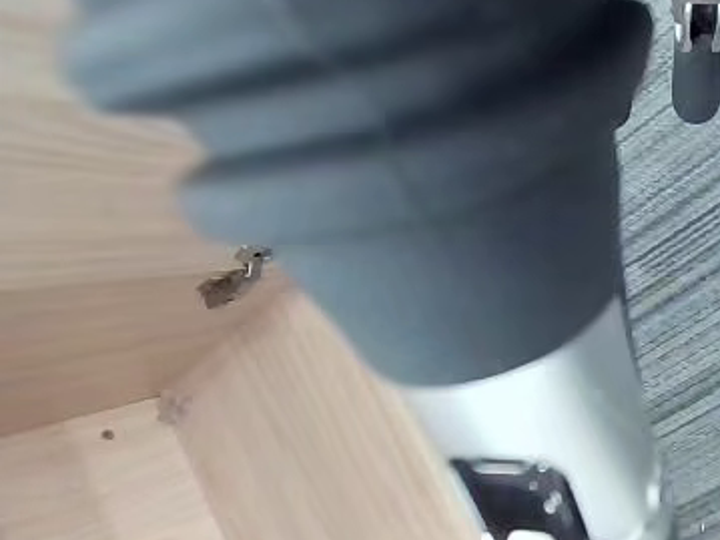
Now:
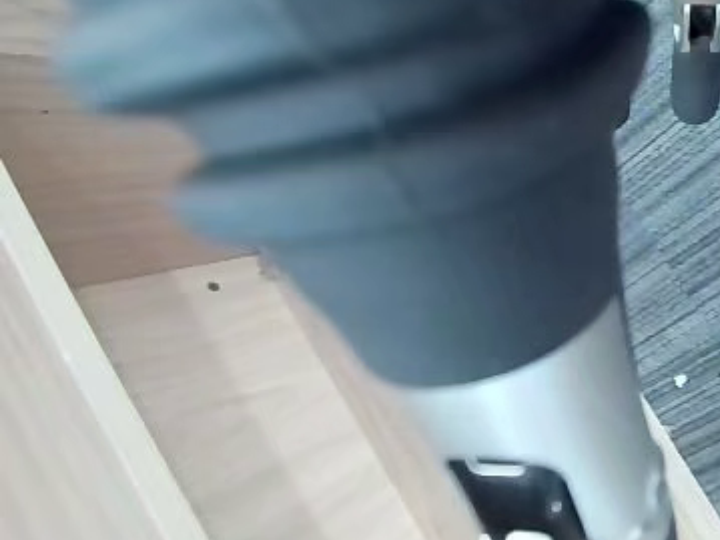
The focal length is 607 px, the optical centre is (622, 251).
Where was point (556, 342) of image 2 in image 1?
on the gripper
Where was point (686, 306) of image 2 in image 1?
hidden
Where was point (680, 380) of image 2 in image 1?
out of view
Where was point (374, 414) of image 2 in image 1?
out of view
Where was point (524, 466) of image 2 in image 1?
on the gripper
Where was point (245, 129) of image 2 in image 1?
on the gripper
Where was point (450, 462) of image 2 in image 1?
on the gripper
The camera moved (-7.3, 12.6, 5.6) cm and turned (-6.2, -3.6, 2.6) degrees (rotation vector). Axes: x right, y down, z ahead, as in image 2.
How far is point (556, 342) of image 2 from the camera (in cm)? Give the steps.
In image 1: it moves with the camera, so can't triangulate
Depth ~ 5.2 cm
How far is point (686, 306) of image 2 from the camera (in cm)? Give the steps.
In image 1: hidden, so can't triangulate
Depth ~ 67.3 cm
